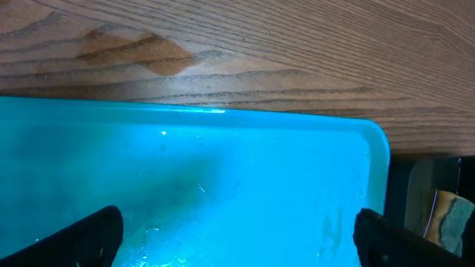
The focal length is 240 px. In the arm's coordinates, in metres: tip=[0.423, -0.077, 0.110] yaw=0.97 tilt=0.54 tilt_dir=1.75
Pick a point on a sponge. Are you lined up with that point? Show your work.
Sponge: at (453, 223)
Going straight down, the gripper lands at: (183, 163)
Error right in the picture ≈ 0.354 m
Error up in the picture ≈ -0.103 m
Picture right, in the arm's axes = (cos(yaw), sin(yaw)) = (cos(0.97), sin(0.97)) = (0.565, 0.825)
Picture up, in the arm's axes = (-sin(yaw), cos(yaw)) = (-0.825, 0.565)
Move = error right * picture right + error up * picture up = 0.354 * (0.565, 0.825) + (-0.103) * (-0.825, 0.565) = (0.285, 0.234) m
New position = tip + move = (0.423, -0.077) + (0.285, 0.234) = (0.708, 0.157) m
Distance to move = sqrt(0.285^2 + 0.234^2) = 0.369 m
Lined up (within 0.02 m)? 0.369 >= 0.02, so no
